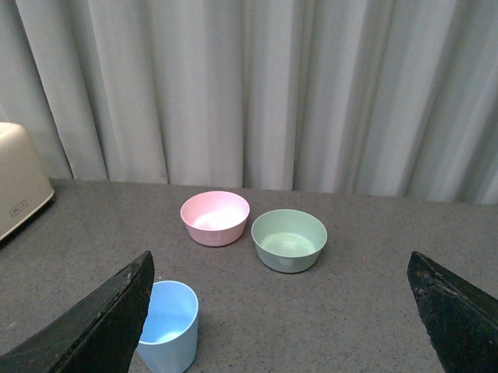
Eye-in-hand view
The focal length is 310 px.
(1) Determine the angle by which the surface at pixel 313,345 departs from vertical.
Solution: 90°
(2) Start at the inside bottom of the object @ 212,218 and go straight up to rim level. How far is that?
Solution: 4 cm
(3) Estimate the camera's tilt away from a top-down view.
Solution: 60°
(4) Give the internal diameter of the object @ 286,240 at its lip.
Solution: 11 cm
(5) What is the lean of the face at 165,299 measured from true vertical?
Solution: 4°
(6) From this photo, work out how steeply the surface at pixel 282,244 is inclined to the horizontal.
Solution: 6°
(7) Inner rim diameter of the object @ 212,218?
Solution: 11 cm
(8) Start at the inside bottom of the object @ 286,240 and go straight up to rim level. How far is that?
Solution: 4 cm
